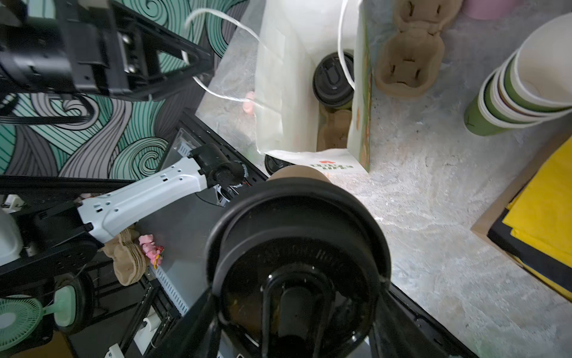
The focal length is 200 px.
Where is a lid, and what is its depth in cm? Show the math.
Location: (332, 88)
Endpoints: (320, 62), (340, 106)
Apparent size = sqrt((340 - 320)^2 + (106 - 62)^2) = 48 px
Physical size ≈ 8.1 cm
Distance = focal length * physical size / apparent size = 200 * 8.1 / 48 = 33.8 cm
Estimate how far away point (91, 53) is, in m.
0.154
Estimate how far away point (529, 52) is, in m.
0.214
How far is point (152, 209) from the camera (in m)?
0.388
